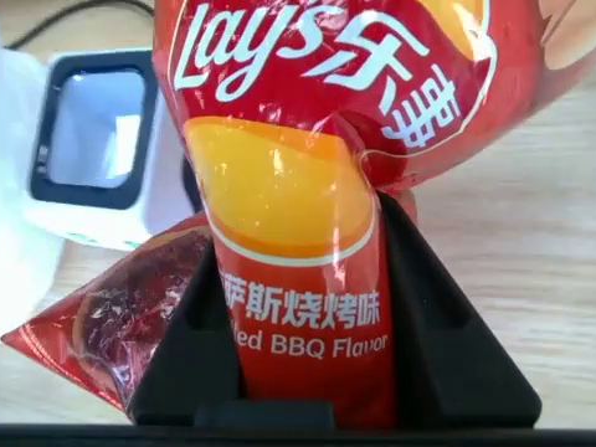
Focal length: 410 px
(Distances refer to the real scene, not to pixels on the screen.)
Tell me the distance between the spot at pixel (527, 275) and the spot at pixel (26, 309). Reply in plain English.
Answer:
Roughly 303 mm in a straight line.
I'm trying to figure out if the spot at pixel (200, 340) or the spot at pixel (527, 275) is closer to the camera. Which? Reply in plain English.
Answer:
It looks like the spot at pixel (200, 340) is nearer.
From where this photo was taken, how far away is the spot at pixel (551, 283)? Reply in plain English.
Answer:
Looks like 192 mm.
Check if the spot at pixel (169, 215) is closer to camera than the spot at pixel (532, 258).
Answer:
No
